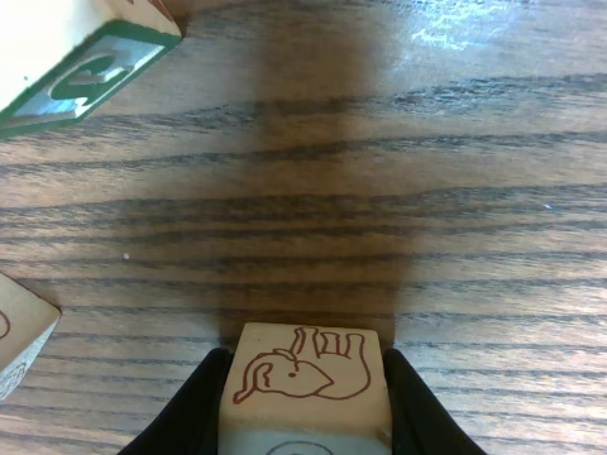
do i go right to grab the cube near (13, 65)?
No

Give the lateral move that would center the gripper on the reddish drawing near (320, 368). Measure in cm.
Right: 0.6 cm

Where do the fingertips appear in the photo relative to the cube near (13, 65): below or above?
Below

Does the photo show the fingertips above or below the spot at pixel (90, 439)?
Above

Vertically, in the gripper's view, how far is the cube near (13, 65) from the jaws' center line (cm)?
Up: 6.8 cm

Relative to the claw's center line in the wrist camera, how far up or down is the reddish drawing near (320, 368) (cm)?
Up: 1.2 cm

